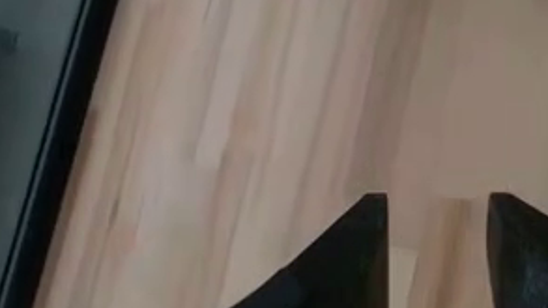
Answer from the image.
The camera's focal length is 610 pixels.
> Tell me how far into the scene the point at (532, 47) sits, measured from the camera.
243 mm
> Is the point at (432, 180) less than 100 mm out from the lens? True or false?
false
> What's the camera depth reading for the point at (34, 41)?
2480 mm
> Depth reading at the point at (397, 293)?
268 mm
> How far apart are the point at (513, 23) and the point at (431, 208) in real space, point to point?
90 mm
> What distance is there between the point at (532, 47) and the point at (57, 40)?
2327 mm
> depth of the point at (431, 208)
264 mm
